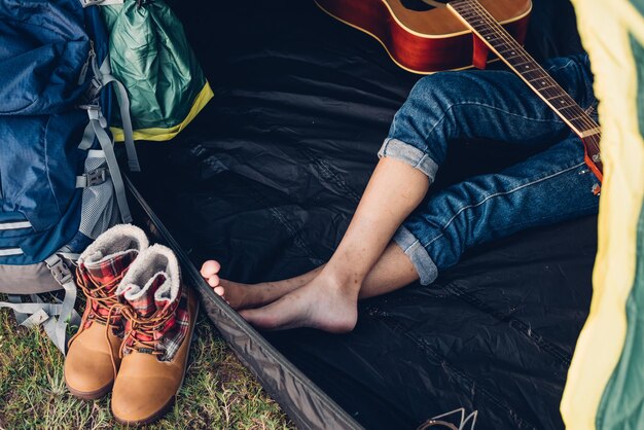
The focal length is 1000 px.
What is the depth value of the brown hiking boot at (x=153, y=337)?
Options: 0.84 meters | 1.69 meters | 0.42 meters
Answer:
1.69 meters
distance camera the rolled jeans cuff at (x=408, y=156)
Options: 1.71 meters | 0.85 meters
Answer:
1.71 meters
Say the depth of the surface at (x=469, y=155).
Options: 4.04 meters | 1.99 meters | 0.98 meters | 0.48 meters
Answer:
1.99 meters
